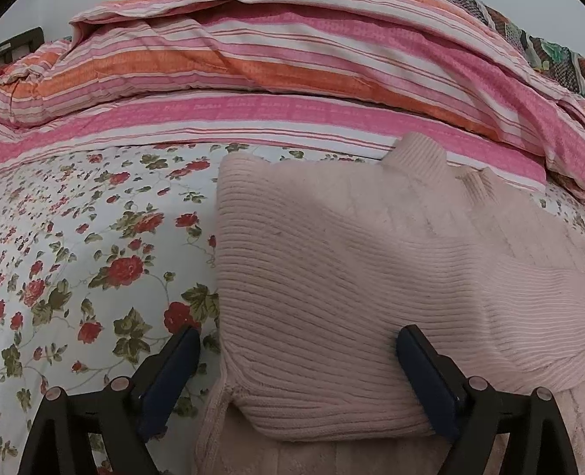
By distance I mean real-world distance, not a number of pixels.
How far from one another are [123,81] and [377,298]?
399 mm

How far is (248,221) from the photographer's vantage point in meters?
0.120

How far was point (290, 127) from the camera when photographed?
9.85 inches

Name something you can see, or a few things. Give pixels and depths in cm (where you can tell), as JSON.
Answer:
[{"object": "pink sweater", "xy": [346, 267], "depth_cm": 11.8}, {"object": "floral bedsheet", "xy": [64, 258]}]

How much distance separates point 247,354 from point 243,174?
0.301 feet

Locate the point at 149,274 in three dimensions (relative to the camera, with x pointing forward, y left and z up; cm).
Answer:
(12.5, 7.5, -1.8)

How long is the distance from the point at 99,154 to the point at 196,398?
0.272 meters

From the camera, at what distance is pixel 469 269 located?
127 millimetres

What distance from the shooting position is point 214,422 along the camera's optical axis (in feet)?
0.236

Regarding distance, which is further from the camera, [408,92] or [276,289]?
[408,92]

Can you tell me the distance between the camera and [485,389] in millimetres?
56

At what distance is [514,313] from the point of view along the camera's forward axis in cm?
10.8

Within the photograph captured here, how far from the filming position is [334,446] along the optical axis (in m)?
0.071

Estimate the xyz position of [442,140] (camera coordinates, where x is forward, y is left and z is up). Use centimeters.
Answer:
(26.3, -17.3, 11.7)

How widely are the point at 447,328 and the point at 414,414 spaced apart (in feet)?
0.153

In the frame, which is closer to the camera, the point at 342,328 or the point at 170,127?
the point at 342,328

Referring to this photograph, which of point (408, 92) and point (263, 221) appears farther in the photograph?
point (408, 92)

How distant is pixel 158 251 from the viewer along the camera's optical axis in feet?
0.449
